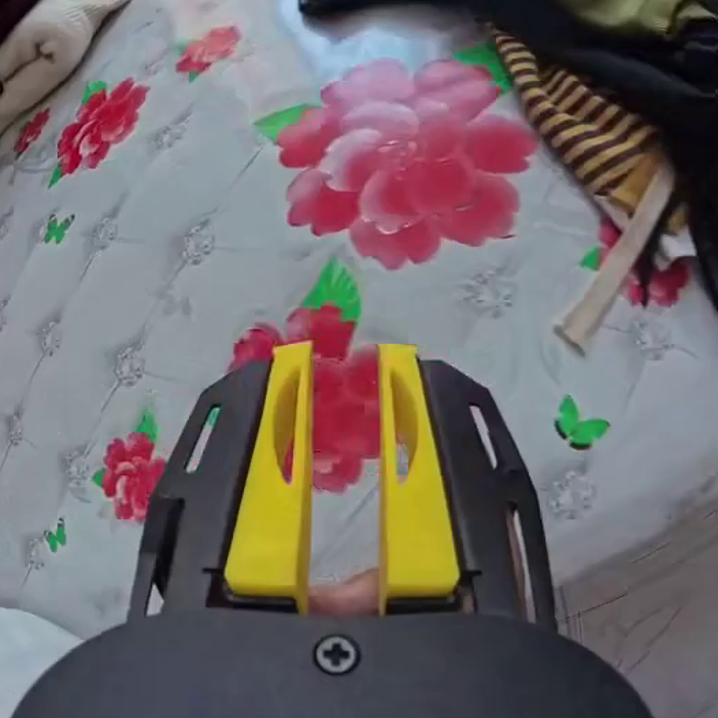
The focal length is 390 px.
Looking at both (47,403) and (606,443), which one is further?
(47,403)

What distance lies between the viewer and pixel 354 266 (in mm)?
295

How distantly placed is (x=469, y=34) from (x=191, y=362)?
0.418 m

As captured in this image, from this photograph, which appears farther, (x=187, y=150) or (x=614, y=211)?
(x=187, y=150)

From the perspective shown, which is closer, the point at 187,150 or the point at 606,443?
the point at 606,443

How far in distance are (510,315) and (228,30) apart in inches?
18.33

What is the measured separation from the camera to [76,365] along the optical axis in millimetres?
332

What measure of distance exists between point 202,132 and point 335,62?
155 millimetres

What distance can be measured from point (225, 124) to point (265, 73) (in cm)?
7.4

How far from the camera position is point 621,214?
254 millimetres

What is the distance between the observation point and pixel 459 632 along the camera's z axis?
0.047 metres

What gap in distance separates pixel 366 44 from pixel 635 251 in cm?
31.8

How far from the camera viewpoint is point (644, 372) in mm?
249

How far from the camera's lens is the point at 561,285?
0.268 metres

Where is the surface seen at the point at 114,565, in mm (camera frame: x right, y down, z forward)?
(-233, 203, 296)

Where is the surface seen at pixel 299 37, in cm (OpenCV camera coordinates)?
(-5.6, -35.5, 33.7)

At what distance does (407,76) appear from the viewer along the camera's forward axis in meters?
0.307

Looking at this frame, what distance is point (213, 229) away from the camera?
0.320 meters

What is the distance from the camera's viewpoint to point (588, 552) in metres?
0.240

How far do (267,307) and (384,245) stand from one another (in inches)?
4.11

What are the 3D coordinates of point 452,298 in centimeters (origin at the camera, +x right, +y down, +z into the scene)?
(7.0, -4.5, 28.0)
